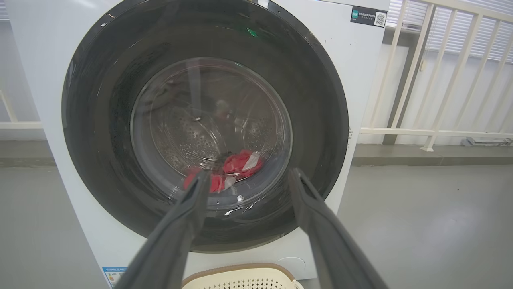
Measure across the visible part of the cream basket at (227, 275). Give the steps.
Physical size ≈ 23.4 cm
Endpoints: (190, 275), (292, 275)
Size in the image = 292 - 190 = 102 px
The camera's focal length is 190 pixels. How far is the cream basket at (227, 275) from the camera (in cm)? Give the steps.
Distance = focal length · physical size / size in the image = 190 · 23.4 / 102 = 43.6 cm
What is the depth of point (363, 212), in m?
0.859
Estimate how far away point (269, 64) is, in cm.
29.4
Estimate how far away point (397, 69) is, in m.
1.229
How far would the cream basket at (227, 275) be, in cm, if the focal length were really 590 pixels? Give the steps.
Distance = focal length · physical size / size in the image = 590 · 23.4 / 102 = 135.4 cm
